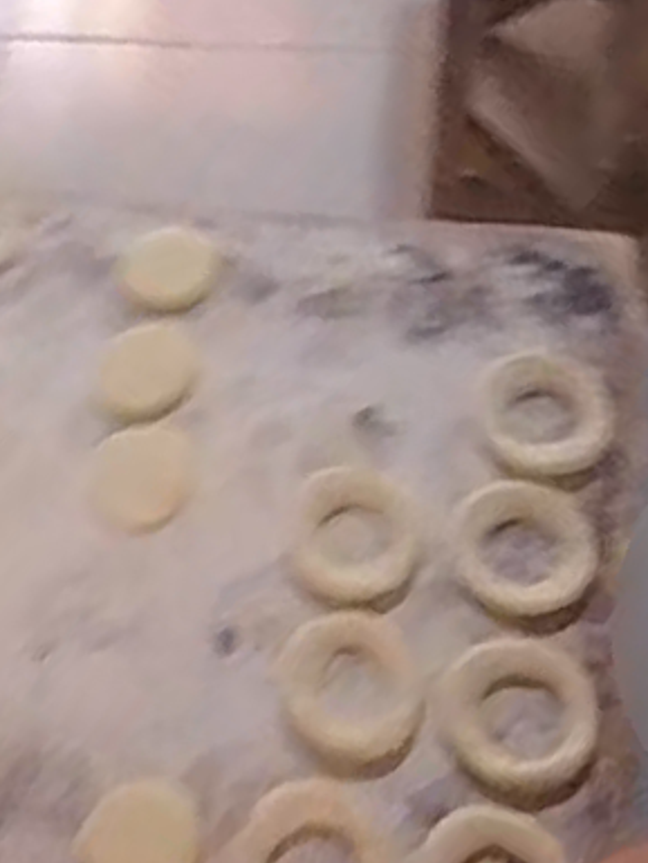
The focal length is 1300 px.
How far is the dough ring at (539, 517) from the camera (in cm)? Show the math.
Edges: (454, 549), (598, 549)
Physical size ~ 7.0 cm
Size in pixels = 598 - 454 = 144 px
Depth = focal length * physical size / size in pixels = 1300 * 7.0 / 144 = 63.2 cm
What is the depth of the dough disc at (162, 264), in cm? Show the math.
Edges: (117, 268), (219, 268)
Physical size ~ 5.7 cm
Size in pixels = 219 - 117 = 102 px
Depth = focal length * physical size / size in pixels = 1300 * 5.7 / 102 = 72.6 cm
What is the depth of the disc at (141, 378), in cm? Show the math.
Edges: (98, 371), (198, 371)
Physical size ~ 5.3 cm
Size in pixels = 198 - 98 = 100 px
Depth = focal length * physical size / size in pixels = 1300 * 5.3 / 100 = 68.9 cm
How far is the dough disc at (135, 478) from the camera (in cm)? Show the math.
Edges: (141, 425), (141, 533)
Physical size ~ 5.5 cm
Size in pixels = 533 - 425 = 108 px
Depth = focal length * physical size / size in pixels = 1300 * 5.5 / 108 = 66.2 cm
